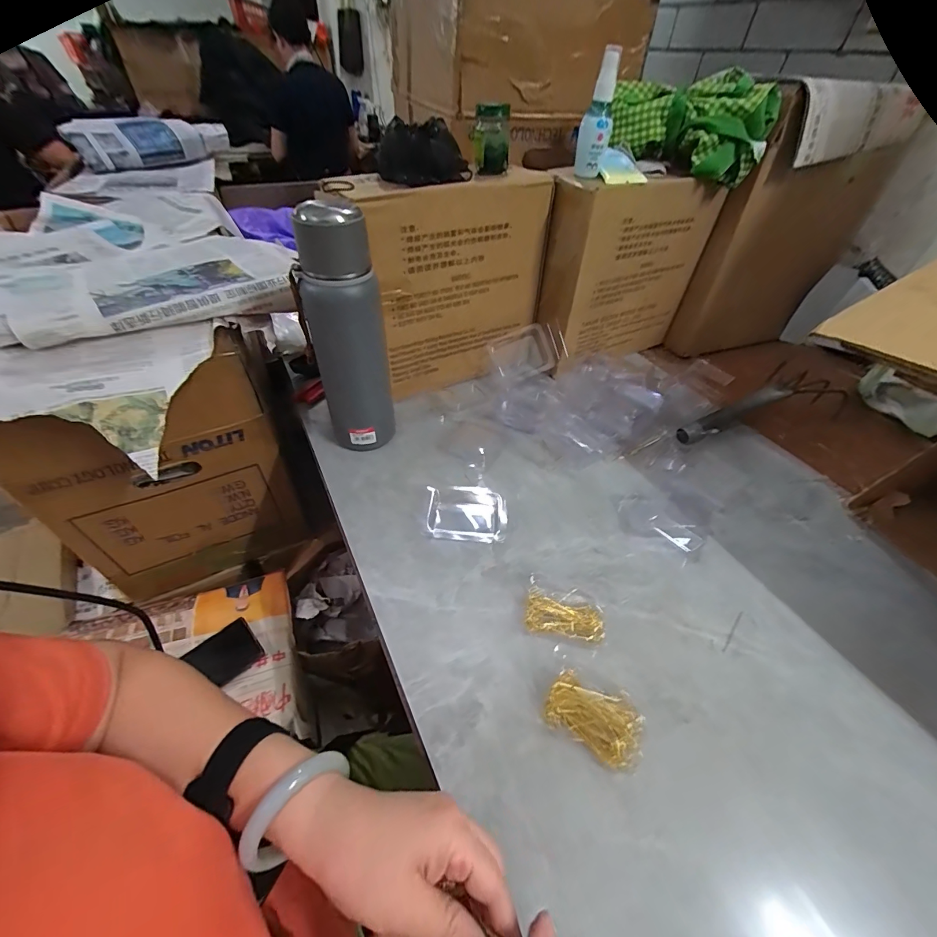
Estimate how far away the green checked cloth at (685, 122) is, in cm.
56.5
